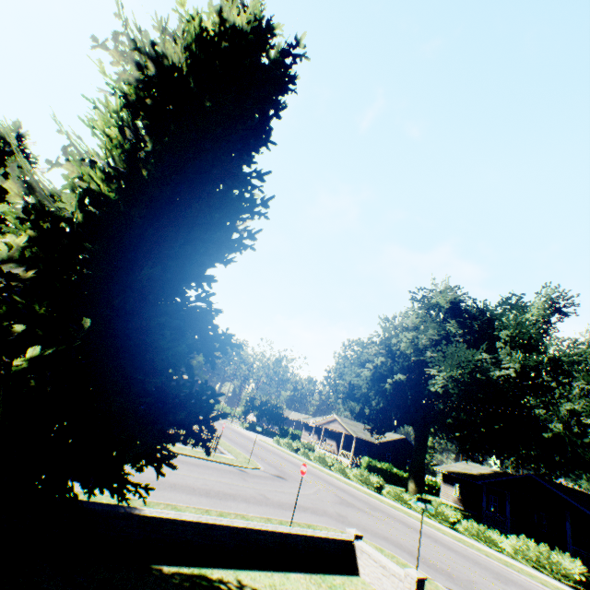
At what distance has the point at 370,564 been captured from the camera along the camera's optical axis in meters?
9.52

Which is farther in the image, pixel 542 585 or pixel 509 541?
pixel 509 541

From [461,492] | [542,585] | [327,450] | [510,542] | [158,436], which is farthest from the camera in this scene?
[327,450]

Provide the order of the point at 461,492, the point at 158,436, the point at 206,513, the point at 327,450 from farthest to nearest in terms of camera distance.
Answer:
the point at 327,450 → the point at 461,492 → the point at 206,513 → the point at 158,436

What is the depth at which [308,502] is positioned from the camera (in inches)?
655

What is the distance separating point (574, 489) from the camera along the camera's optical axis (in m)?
29.4

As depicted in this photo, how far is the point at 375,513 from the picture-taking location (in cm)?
1927

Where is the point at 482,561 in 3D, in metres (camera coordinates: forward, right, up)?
(15.99, 10.17, -14.47)

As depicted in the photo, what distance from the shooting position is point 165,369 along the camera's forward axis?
4.88 metres

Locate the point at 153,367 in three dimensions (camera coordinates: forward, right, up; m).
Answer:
(4.92, -2.36, -1.21)

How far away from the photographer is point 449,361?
26.3 metres

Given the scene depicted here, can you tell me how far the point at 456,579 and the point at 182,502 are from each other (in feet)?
38.0

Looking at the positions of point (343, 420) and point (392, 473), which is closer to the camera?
point (392, 473)

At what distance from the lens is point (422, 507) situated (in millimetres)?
11930

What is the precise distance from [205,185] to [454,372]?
26474mm

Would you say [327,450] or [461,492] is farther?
[327,450]

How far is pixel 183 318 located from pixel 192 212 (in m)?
2.43

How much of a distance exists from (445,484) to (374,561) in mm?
40756

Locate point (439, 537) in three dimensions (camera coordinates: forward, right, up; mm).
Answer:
(18328, 8964, -15092)

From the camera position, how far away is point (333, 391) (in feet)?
133

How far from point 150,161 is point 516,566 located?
86.2ft

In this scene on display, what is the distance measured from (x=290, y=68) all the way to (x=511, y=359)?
27.1 m

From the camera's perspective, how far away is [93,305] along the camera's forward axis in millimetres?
6430
